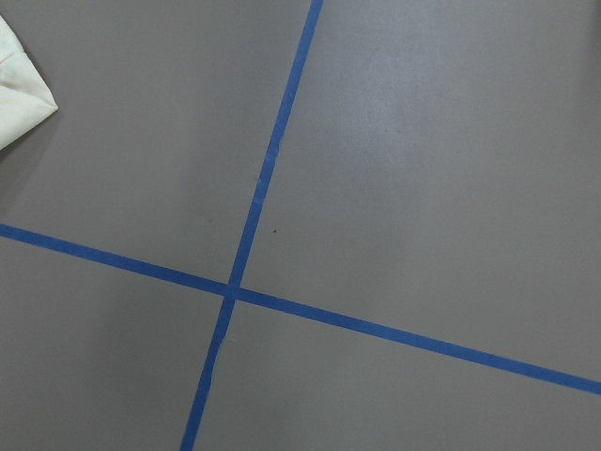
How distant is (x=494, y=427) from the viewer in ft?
1.15

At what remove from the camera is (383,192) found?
14.57 inches

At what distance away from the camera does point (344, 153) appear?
373mm

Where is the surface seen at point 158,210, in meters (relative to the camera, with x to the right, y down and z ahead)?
(-0.119, -0.011, 0.361)

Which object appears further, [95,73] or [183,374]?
[95,73]

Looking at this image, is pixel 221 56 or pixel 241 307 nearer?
pixel 241 307

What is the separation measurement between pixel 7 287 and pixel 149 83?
0.670ft

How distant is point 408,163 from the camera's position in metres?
0.37

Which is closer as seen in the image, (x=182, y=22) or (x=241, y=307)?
(x=241, y=307)

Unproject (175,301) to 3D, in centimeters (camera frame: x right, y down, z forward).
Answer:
(-10.3, 6.2, 35.2)

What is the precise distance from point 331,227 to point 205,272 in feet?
0.36

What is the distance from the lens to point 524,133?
1.251 ft

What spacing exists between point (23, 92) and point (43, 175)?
0.247 ft

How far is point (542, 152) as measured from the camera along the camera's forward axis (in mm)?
380

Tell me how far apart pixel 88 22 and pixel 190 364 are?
0.31 metres

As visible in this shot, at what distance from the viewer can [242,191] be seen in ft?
1.20

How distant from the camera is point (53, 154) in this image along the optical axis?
36.4cm

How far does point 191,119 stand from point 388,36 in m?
0.19

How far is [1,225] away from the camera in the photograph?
355mm

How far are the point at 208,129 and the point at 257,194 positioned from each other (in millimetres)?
70

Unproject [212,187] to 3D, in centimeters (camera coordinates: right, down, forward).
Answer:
(-7.5, -3.1, 36.5)
